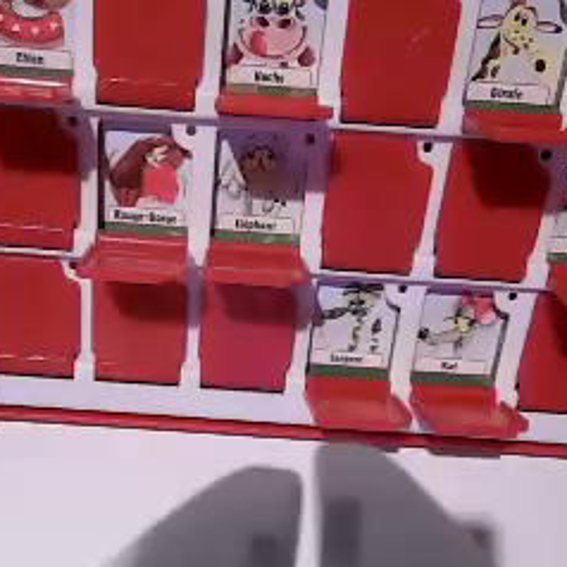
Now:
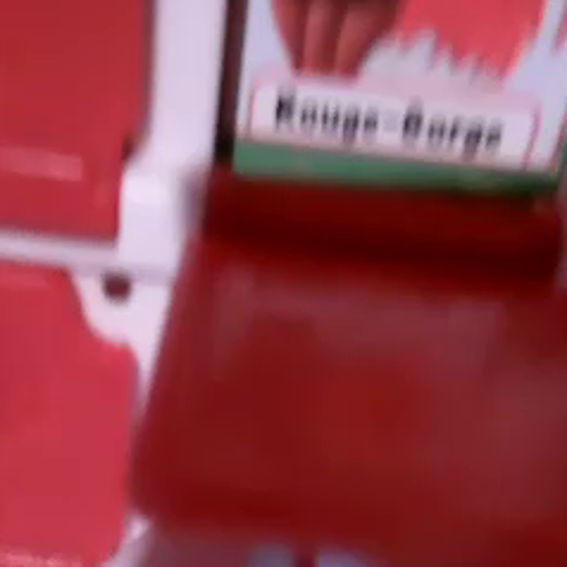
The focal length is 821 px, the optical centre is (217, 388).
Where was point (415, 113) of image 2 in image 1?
[152, 214]
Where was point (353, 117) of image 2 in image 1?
[136, 215]
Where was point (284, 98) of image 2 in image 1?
[117, 211]
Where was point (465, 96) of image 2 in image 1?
[164, 209]
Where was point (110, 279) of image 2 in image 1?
[71, 261]
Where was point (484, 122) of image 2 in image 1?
[171, 216]
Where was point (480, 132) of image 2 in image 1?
[170, 218]
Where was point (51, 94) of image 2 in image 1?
[55, 212]
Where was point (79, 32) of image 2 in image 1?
[63, 197]
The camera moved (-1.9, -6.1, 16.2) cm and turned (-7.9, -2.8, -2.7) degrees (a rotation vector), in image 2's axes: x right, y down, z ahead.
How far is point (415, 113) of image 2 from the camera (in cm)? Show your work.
Same point in image 1: (152, 214)
Lens distortion: small
With the camera's turn undone = (152, 214) rotated by (7.9, 2.8, 2.7) degrees = (202, 90)
Parallax in x = 202 − 415 = -213 px
Pixels from centre = 202 − 217 = -15 px
Depth = (focal length × move right − pixels from centre × move ahead) / parallax = (821 × (-1.9) − (-15) × 16.2) / (-213) = (-1559.9 − (-243)) / (-213) = -1316.9 / (-213) = 6.2 cm
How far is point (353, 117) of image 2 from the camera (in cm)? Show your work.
Same point in image 1: (136, 215)
Lens distortion: small
With the camera's turn undone = (136, 215) rotated by (7.9, 2.8, 2.7) degrees = (185, 90)
Parallax in x = 185 − 353 = -168 px
Pixels from centre = 185 − 217 = -32 px
Depth = (focal length × move right − pixels from centre × move ahead) / parallax = (821 × (-1.9) − (-32) × 16.2) / (-168) = (-1559.9 − (-518.4)) / (-168) = -1041.5 / (-168) = 6.2 cm
